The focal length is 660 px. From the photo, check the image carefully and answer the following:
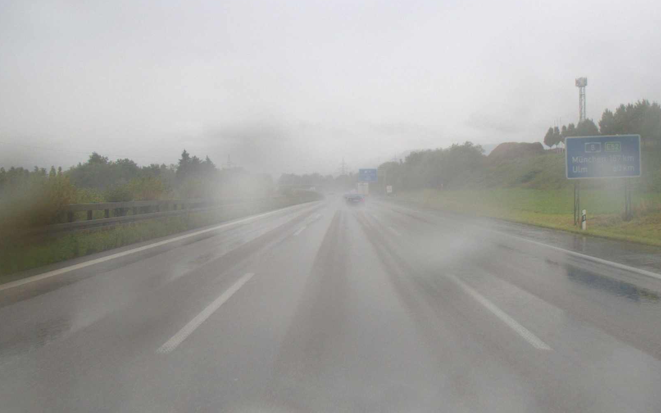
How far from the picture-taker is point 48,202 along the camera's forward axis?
14552 millimetres

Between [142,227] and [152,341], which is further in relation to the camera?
[142,227]

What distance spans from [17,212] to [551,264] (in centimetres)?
2457

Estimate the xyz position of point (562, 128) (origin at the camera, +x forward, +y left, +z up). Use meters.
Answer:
(31.09, -11.10, 3.58)

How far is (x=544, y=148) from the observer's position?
3137cm

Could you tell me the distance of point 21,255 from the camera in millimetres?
13290

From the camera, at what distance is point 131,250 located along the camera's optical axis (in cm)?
1728

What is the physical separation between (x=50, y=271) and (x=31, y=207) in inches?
85.6

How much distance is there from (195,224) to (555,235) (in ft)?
54.9

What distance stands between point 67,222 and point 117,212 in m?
4.57

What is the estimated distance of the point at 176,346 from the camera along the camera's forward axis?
6.55 metres

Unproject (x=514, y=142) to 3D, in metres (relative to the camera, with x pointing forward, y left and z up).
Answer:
(31.69, -8.94, 2.96)

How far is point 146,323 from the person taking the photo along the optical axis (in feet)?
25.3

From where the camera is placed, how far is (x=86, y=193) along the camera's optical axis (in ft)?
72.7

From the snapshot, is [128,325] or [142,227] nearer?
[128,325]

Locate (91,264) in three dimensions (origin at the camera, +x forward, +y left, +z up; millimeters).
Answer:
(14160, 5008, -1152)

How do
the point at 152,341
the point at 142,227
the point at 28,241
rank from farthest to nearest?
the point at 142,227 → the point at 28,241 → the point at 152,341

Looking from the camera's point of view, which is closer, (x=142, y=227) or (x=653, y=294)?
(x=142, y=227)

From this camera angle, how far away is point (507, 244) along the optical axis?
3189 cm

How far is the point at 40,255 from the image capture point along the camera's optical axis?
14.3 meters

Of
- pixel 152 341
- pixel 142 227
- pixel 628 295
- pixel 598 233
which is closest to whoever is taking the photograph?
pixel 152 341

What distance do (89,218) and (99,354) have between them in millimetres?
13935

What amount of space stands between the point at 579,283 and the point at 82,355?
28.5 meters
